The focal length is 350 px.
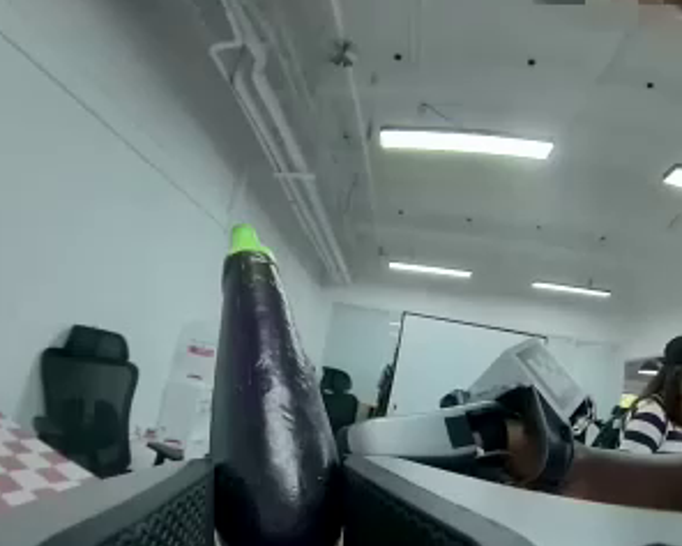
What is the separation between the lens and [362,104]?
313.3cm

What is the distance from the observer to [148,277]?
1953 millimetres

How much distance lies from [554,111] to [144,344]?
12.241ft

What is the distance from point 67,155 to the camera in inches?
50.88

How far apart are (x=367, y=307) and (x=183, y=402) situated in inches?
142.38

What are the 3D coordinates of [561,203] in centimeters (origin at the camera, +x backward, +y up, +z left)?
(-396.5, 83.4, -267.2)

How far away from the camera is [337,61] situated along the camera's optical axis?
1850mm

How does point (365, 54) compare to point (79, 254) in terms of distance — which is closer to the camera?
point (79, 254)

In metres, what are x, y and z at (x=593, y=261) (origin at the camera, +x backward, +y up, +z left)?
(-5.013, 0.201, -3.949)

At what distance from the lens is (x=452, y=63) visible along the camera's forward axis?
2.532 meters

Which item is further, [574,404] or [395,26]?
[395,26]

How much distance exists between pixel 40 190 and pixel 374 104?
2.817 metres

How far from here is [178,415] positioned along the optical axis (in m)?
2.118

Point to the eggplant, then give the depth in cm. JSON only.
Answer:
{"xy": [273, 429], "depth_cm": 10.3}

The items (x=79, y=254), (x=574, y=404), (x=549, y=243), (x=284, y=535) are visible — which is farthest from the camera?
(x=549, y=243)

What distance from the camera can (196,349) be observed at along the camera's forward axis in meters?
2.300

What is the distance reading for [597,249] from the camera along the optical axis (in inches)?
194.17

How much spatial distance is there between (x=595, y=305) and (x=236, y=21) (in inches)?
233.04
